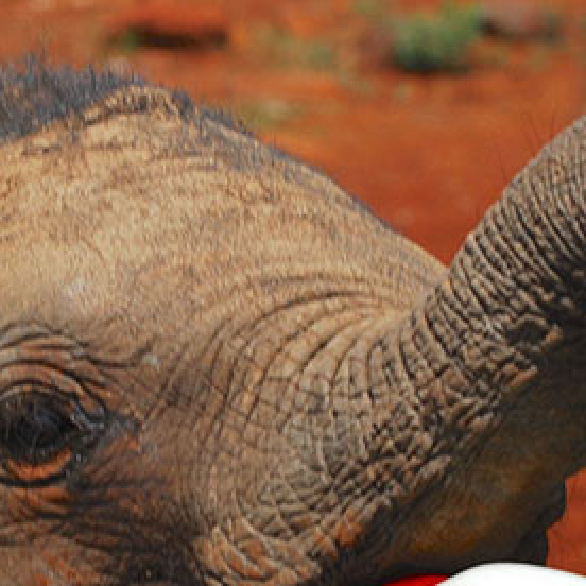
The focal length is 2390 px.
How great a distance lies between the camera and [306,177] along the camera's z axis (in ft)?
7.23

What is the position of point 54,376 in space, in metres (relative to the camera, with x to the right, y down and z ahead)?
(-0.20, 0.07, 1.99)

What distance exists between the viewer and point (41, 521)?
2006 mm

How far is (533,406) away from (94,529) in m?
0.42

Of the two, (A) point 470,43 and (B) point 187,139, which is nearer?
(B) point 187,139

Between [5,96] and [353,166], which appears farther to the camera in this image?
[353,166]

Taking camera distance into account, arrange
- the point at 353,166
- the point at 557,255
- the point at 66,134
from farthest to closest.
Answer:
the point at 353,166 → the point at 66,134 → the point at 557,255

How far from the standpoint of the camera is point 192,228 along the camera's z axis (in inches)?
80.3

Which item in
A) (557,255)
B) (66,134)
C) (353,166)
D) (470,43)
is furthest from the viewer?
(470,43)

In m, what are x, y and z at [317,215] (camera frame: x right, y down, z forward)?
(0.02, -0.07, 2.11)

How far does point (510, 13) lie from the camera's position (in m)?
10.5

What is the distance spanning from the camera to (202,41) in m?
10.3

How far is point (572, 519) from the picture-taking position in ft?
17.1

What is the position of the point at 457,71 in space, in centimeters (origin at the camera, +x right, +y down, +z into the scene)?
(70, -95, 1019)

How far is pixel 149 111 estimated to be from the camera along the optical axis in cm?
223

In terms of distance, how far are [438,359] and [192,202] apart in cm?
35

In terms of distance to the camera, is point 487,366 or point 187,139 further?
point 187,139

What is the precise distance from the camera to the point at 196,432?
6.42 ft

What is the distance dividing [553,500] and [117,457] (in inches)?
14.2

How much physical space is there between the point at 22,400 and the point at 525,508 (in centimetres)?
44

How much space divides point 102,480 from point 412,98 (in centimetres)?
797

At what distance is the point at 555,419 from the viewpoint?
181 cm

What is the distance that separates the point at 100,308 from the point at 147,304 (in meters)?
0.04
